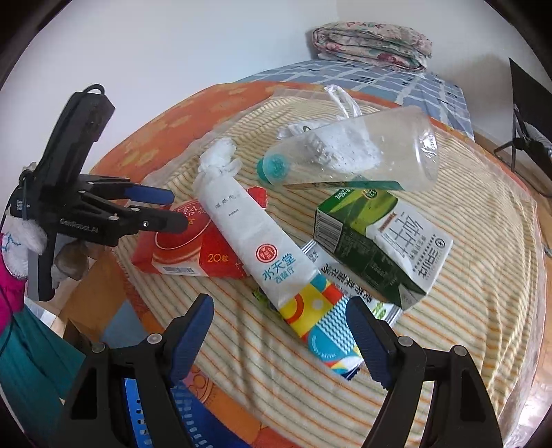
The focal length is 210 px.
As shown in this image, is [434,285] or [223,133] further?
[223,133]

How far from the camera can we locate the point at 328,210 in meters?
0.157

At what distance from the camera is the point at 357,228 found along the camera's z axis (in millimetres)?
145

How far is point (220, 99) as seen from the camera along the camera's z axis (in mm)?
536

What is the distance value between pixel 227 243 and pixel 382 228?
124 millimetres

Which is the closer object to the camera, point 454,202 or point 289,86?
point 454,202

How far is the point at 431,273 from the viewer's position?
118 mm

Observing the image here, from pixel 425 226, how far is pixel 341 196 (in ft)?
0.249

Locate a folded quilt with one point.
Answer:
[372,41]

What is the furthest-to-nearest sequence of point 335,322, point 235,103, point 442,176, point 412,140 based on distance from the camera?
1. point 235,103
2. point 442,176
3. point 335,322
4. point 412,140

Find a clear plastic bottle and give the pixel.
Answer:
(362, 151)

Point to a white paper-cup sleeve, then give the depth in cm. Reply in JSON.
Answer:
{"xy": [255, 237], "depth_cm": 15.3}

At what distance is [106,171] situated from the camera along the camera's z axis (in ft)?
1.441

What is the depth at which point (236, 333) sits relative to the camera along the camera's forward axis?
160mm

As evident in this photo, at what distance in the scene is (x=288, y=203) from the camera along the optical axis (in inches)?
8.74

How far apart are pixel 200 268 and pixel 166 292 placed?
0.055 meters

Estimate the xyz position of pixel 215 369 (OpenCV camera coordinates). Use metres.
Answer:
(-0.051, 0.107, 0.145)

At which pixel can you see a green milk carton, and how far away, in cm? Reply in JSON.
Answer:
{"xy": [376, 237], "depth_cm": 13.7}

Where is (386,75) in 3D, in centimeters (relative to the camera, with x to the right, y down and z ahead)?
(51.0, -77.3, 67.6)

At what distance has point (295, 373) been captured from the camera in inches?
5.37

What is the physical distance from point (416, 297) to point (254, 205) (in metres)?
0.142
